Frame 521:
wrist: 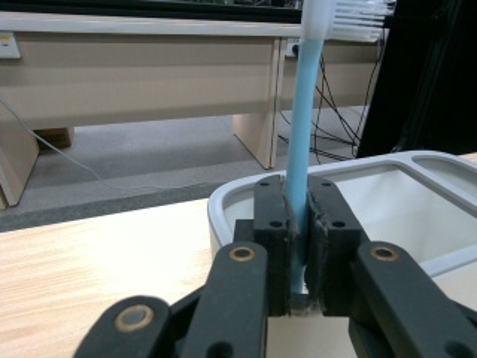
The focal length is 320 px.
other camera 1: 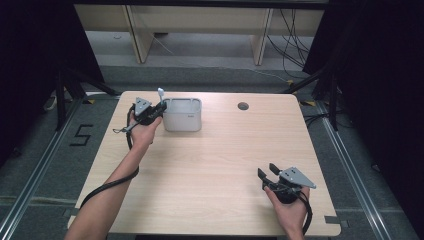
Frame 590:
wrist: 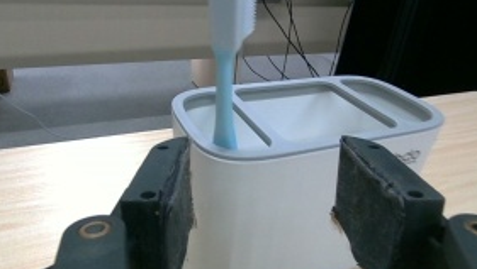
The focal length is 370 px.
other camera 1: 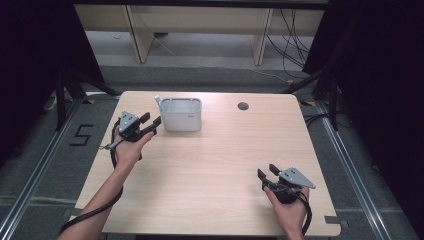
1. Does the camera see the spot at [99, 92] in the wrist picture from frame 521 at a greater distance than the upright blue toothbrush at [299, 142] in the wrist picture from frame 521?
yep
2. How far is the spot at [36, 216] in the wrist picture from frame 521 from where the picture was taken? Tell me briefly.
1.37m from the camera.
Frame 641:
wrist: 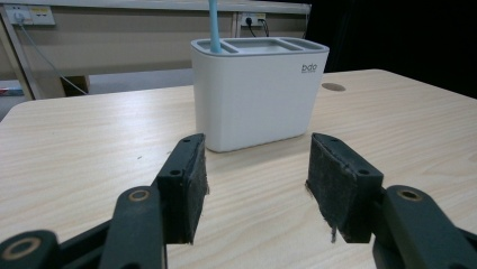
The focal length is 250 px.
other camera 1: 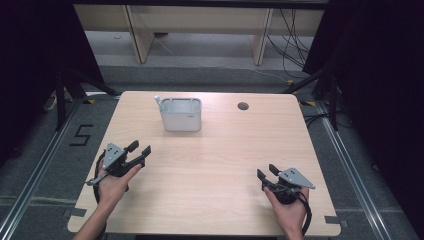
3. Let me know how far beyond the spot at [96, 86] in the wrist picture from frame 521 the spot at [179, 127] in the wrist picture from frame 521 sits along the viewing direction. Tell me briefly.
Around 0.97m deeper.
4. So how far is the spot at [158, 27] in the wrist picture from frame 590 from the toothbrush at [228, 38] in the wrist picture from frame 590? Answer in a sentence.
It comes to 1.43m.
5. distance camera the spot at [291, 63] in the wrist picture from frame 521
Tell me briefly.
1.50m from the camera.
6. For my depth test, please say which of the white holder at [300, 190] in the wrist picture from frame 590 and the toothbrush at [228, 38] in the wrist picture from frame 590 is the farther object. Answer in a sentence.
The white holder is further.
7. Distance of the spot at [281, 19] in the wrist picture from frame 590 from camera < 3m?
yep
